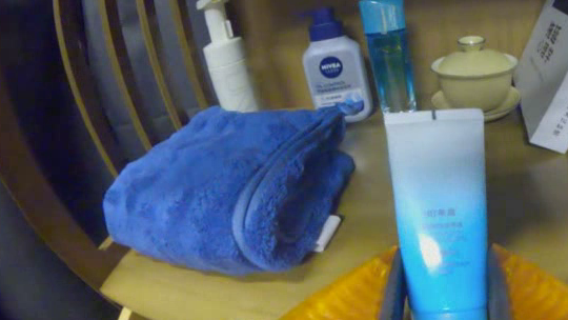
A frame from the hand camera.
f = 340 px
- How far does point 254,98 lie from the point of view of this shot in mm? Reply in plain English.
- Its depth is about 388 millimetres.
- hey which is further back, the blue pump at 335,71 or point 413,151
Reply in plain English.
- The blue pump at 335,71 is more distant.
- Tell me how far it is between the blue pump at 335,71 and point 254,98. I need it in mm. Reply in plain English.
- ~104 millimetres
- Tell me the distance from the viewpoint to point 181,50. I need it in mm. Reply in plain English.
- Approximately 356 millimetres.
- Point 197,38 — depth in mm? Reply in plain English.
- About 367 millimetres from the camera.
- Estimate depth: the white pump bottle at 226,60. I need it in mm. Reply in plain English.
- Roughly 352 millimetres.
- Please report the distance between the lens and point 241,7. I need it in mm. Reply in plain English.
- The camera is 407 millimetres from point 241,7.
